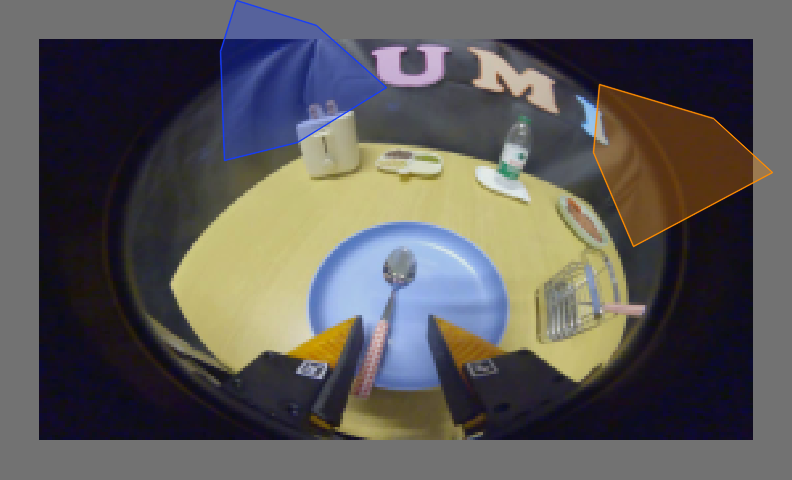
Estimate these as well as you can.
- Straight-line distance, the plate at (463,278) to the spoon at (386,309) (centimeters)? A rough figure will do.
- ~10 cm
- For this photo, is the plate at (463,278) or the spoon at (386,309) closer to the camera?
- the spoon
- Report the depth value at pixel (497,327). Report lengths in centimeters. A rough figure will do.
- ~15 cm
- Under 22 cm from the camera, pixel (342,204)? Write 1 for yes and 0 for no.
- 0
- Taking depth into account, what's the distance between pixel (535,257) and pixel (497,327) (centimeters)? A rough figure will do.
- ~17 cm
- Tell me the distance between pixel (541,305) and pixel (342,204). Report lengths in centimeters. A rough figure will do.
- ~37 cm
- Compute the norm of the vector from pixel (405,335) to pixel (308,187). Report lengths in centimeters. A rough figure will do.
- ~38 cm
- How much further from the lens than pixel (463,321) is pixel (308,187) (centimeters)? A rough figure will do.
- ~18 cm
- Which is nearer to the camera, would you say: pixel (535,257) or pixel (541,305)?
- pixel (541,305)
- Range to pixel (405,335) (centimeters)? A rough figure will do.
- ~17 cm
